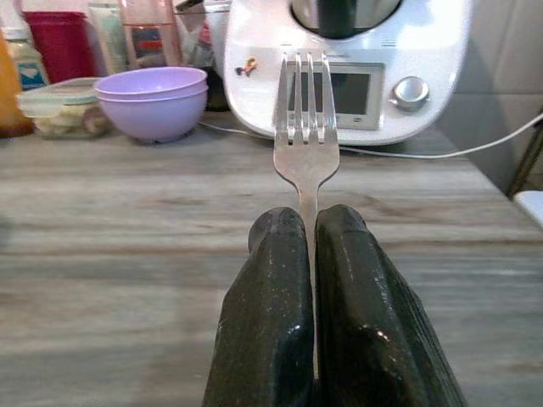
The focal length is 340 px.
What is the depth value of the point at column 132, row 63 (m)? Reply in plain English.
Measured from the camera, the point at column 132, row 63 is 0.513 meters away.
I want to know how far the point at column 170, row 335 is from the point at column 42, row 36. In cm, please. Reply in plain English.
The direct distance between the point at column 170, row 335 and the point at column 42, row 36 works out to 62.7 centimeters.
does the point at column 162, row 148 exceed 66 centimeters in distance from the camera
No.
